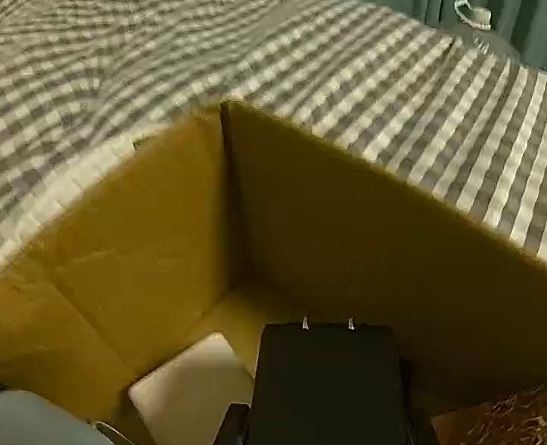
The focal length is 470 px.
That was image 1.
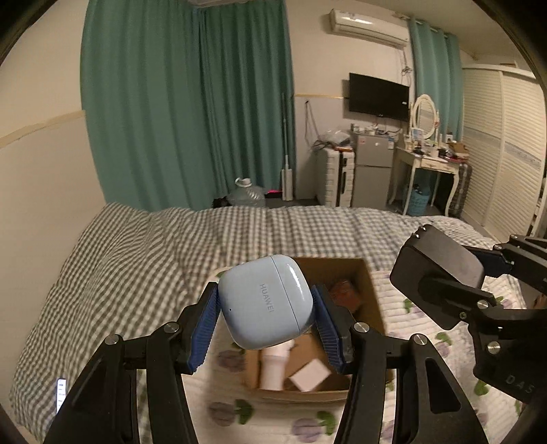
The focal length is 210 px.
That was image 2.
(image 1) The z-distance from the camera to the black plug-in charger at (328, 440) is 3.7 inches.
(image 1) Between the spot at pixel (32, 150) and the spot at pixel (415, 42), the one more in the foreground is the spot at pixel (32, 150).
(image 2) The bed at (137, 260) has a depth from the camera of 16.8 inches.
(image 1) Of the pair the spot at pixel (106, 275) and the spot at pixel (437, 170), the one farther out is the spot at pixel (437, 170).
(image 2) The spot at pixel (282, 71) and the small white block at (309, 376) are 91.4 inches apart.
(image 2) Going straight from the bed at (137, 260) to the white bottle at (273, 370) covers 15.0 inches.
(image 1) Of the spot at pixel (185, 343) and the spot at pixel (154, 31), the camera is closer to the spot at pixel (185, 343).
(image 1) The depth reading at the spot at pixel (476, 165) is 10.9 inches.
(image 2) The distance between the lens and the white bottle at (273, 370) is 10.4 inches.
